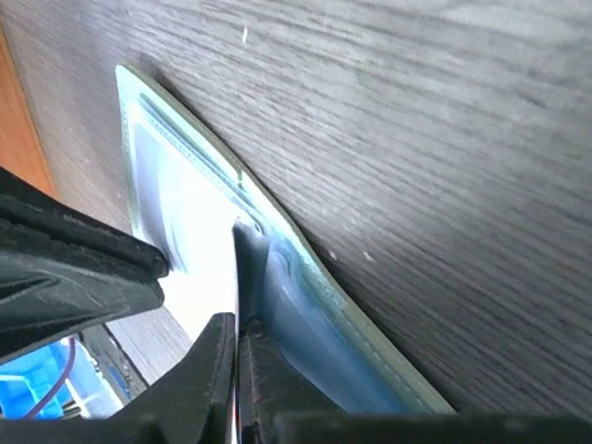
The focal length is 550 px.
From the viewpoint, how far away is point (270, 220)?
13.2 cm

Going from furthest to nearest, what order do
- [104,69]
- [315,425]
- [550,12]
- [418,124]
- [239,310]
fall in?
[104,69] → [239,310] → [418,124] → [550,12] → [315,425]

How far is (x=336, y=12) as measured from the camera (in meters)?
0.096

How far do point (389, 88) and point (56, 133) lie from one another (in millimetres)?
248

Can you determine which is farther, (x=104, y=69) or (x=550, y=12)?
(x=104, y=69)

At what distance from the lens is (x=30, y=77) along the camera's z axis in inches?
11.46

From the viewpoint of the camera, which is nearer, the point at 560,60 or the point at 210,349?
the point at 560,60

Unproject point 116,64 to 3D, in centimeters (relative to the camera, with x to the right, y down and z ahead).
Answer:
(-6.0, -5.2, 18.3)

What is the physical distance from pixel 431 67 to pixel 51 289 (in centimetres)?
14.5

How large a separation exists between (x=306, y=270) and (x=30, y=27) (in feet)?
0.669

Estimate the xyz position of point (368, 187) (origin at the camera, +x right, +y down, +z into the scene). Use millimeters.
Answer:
(13, -6, 106)

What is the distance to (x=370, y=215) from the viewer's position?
0.358ft

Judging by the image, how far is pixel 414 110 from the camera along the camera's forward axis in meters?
0.090

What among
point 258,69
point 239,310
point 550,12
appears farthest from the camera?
point 239,310

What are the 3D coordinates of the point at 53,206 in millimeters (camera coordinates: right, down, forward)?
(-81, -5, 178)

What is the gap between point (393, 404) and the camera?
0.382ft

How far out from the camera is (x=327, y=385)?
13.1 cm

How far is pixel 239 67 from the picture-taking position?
0.411 feet

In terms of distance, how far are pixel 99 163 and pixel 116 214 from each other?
0.026 meters

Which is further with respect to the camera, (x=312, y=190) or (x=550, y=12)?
(x=312, y=190)

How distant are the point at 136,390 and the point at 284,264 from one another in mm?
328

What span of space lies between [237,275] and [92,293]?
6.6 cm

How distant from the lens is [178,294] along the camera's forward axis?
0.666 feet
